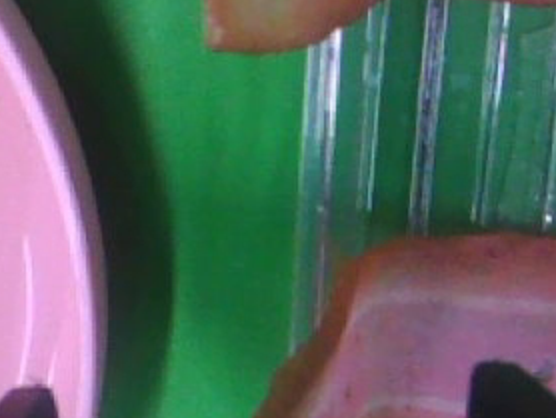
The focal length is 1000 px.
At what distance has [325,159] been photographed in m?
0.188

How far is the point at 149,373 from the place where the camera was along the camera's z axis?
0.674ft

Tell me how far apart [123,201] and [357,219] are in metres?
0.046

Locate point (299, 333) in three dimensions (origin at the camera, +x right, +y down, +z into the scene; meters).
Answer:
(0.004, 0.024, 0.198)

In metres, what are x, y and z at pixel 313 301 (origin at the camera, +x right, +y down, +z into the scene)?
(0.007, 0.018, 0.195)

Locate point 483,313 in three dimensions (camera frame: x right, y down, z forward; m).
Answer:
(0.038, 0.019, 0.185)

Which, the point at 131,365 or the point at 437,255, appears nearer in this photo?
the point at 437,255

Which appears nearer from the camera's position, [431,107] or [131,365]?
[431,107]

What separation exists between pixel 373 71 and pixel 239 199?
0.116 feet

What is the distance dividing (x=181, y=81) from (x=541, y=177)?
69 mm

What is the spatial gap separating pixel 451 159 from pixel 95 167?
0.225ft

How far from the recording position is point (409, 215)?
0.617ft

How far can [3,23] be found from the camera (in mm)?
156

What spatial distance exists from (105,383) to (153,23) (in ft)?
0.247

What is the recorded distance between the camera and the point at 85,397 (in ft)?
0.565

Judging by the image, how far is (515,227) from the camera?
0.612 feet

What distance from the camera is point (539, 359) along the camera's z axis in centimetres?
18.6

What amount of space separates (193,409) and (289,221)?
46 millimetres

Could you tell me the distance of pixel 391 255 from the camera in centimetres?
18.0

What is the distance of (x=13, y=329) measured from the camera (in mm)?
200
